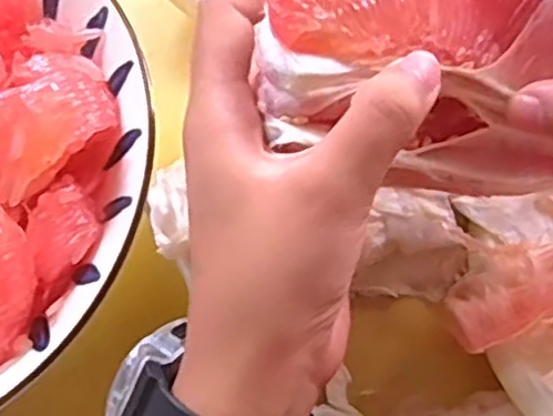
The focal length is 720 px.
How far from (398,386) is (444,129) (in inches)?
4.09

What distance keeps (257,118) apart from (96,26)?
0.094 meters

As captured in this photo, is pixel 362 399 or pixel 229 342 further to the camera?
pixel 362 399

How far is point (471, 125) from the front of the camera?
222mm

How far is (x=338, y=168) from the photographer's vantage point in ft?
0.607

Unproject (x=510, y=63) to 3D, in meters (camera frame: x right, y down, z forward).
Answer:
(0.070, -0.043, 0.212)

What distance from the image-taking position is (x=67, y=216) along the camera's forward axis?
0.809 feet

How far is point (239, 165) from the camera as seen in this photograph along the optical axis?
200mm

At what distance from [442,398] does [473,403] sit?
0.042 ft

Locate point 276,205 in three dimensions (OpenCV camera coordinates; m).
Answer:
(0.000, 0.000, 0.189)

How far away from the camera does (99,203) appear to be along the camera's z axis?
0.272 meters

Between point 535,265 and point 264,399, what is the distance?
0.122m

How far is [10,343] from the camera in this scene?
234 mm

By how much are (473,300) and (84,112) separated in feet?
0.497

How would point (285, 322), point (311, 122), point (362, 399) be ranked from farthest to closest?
point (362, 399) → point (311, 122) → point (285, 322)

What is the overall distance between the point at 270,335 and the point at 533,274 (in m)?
0.119

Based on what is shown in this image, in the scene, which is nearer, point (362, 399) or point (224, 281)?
point (224, 281)

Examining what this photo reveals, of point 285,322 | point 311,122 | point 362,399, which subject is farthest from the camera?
point 362,399

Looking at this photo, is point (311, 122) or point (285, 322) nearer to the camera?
point (285, 322)

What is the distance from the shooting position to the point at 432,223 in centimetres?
27.6

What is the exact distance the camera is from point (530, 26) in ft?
0.698

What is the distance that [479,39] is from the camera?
0.213 m

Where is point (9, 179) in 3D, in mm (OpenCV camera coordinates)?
(-85, -9, 244)
